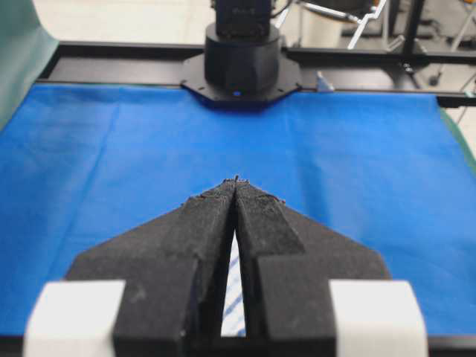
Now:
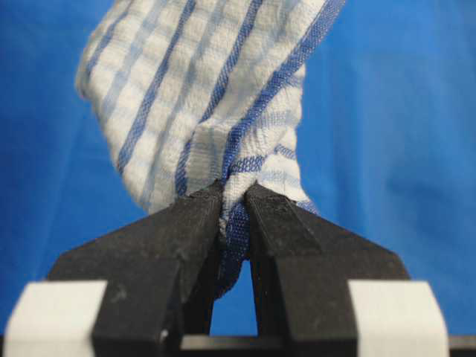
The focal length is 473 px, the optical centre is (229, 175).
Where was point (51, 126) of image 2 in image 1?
[44, 215]
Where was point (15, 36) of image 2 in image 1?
[18, 153]
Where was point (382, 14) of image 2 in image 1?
[336, 124]
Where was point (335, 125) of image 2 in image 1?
[306, 201]
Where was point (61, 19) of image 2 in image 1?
[59, 140]
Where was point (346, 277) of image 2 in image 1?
on the gripper
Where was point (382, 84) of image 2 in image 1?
[344, 170]
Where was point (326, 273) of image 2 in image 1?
on the gripper
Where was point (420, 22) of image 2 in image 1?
[370, 127]
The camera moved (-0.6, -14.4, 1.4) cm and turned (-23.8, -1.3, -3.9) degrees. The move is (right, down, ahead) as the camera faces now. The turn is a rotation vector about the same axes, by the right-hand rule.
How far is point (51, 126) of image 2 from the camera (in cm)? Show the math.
In image 1: (44, 215)
Lens distortion: small
With the camera's turn undone = (44, 215) rotated by (23.8, 1.3, 3.9) degrees = (50, 0)
Shift in y = 0 - 126 = -126 px
Pixels from centre = 0 - 175 = -175 px
Depth = (focal length · move down - pixels from centre · move ahead) / shift = (473 · (-14.4) - (-175) · 1.4) / (-126) = (-6811.2 - (-245)) / (-126) = -6566.2 / (-126) = 52.1 cm
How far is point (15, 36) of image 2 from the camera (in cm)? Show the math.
In image 1: (18, 153)
Lens distortion: small
With the camera's turn undone = (18, 153) rotated by (23.8, 1.3, 3.9) degrees = (15, -76)
Shift in y = -76 - 36 = -112 px
Pixels from centre = -76 - 175 = -251 px
Depth = (focal length · move down - pixels from centre · move ahead) / shift = (473 · (-14.4) - (-251) · 1.4) / (-112) = (-6811.2 - (-351.4)) / (-112) = -6459.8 / (-112) = 57.7 cm
